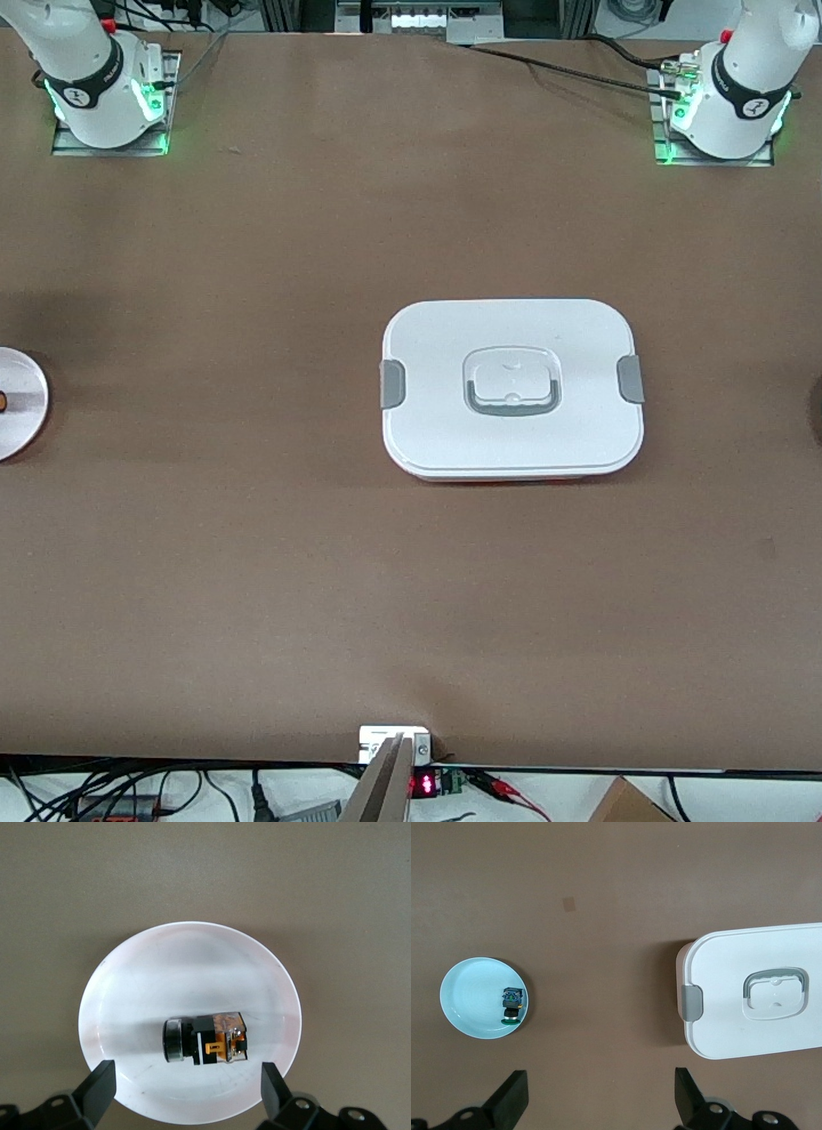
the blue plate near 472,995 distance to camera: 21.5 inches
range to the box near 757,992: 17.1 inches
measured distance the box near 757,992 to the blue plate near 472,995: 22.8 inches
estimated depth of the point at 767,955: 16.7 inches
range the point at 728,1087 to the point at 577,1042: 16.1 inches
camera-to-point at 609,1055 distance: 23.7 inches
